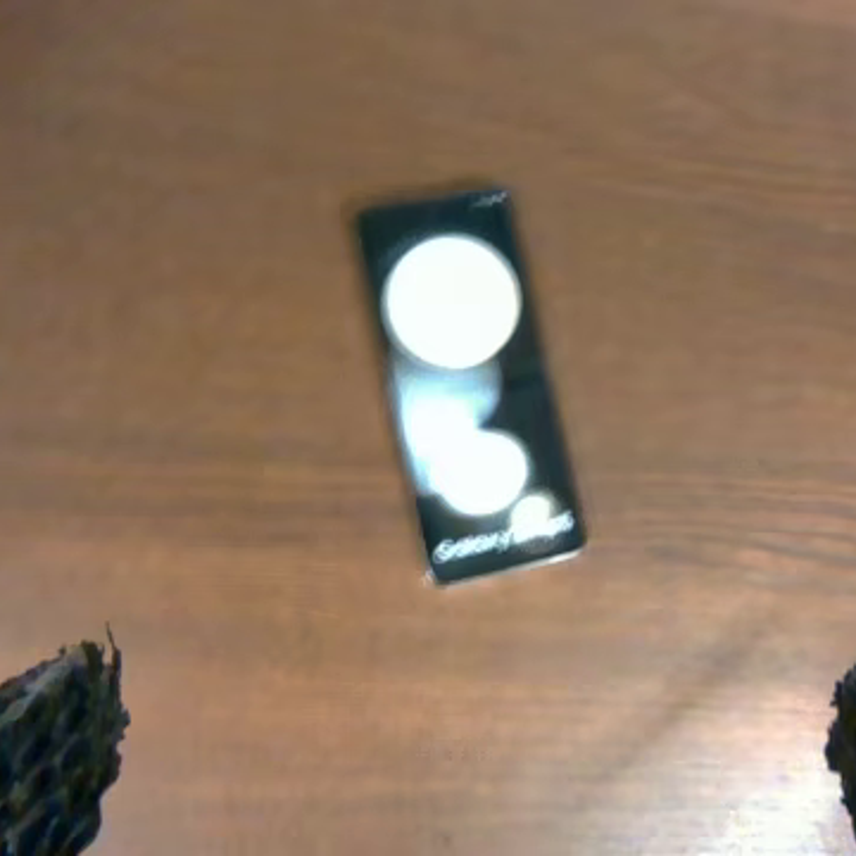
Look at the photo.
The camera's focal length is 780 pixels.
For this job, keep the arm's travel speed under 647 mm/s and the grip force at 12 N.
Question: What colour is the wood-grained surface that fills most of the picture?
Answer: The wood-grained surface is brown.

Question: The phone at [467, 388]: left or right of the hand?
Answer: left

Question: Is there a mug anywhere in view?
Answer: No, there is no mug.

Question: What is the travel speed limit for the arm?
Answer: The arm's travel speed must stay under 647 mm/s.

Question: How far in front of the tool tip does the phone at [467, 388] sit along the approach axis, ignoring sideways offset in centimeters? Number only.
Answer: 23.8

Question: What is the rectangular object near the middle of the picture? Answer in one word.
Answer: Phone

